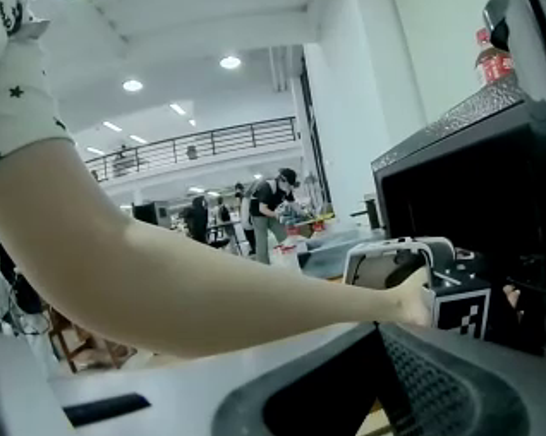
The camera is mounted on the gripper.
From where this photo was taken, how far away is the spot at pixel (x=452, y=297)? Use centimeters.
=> 14.3 centimeters
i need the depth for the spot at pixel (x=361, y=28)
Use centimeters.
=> 108.7 centimeters
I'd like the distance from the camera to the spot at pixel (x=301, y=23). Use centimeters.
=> 209.7 centimeters
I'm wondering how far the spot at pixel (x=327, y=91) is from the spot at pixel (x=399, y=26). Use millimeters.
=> 1254 millimeters
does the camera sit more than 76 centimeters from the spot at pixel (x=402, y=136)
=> yep
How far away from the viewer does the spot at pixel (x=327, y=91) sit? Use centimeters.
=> 226.4 centimeters
